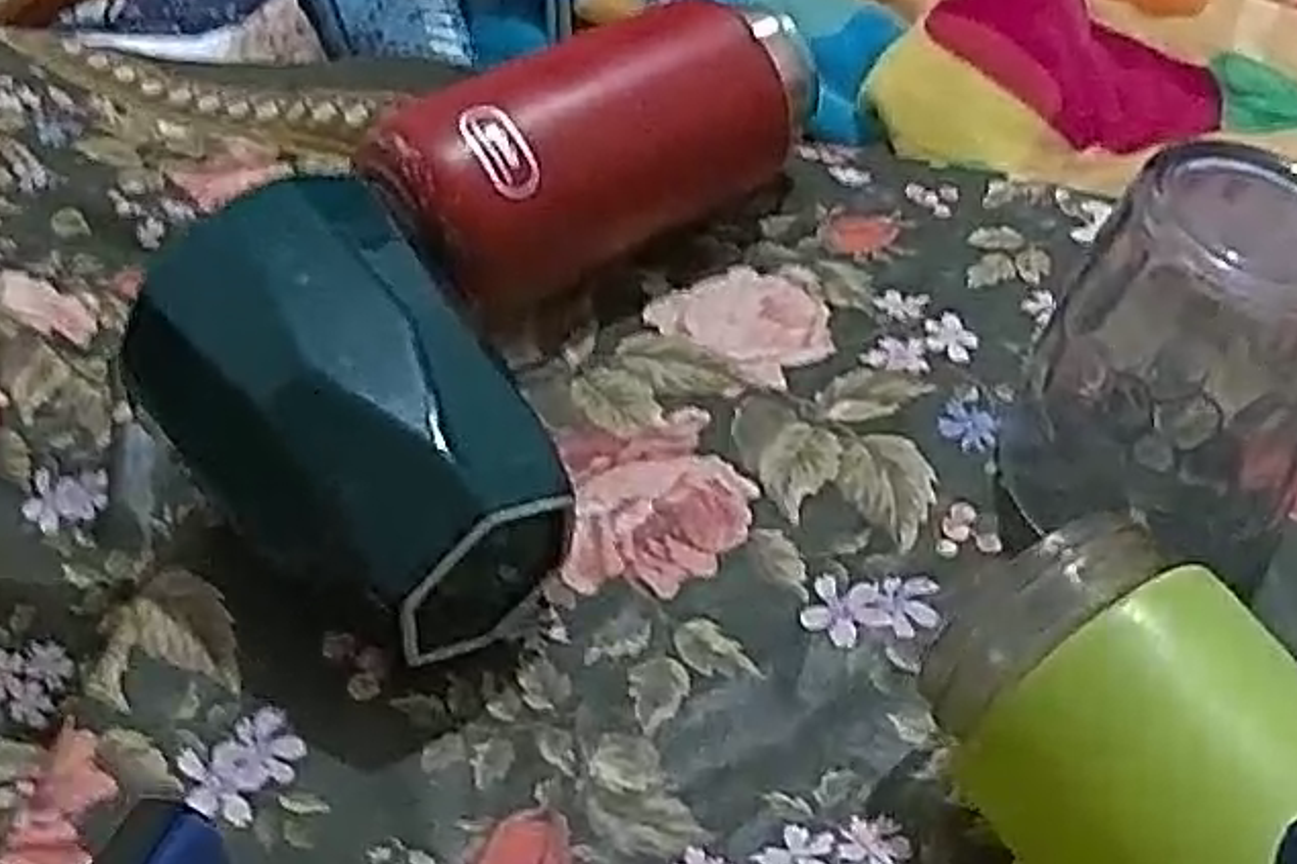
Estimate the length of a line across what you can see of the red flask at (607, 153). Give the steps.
True span ≈ 5.6 cm
Endpoints: (546, 47), (657, 241)
Apparent span = sqrt((657 - 546)^2 + (241 - 47)^2) = 224 px
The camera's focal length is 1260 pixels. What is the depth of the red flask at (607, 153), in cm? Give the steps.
Distance = focal length * true span / apparent span = 1260 * 5.6 / 224 = 31.5 cm
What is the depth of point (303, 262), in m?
0.226
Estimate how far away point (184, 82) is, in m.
0.561
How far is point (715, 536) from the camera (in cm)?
27.6
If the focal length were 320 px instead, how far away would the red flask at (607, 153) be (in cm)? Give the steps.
Distance = focal length * true span / apparent span = 320 * 5.6 / 224 = 8.0 cm
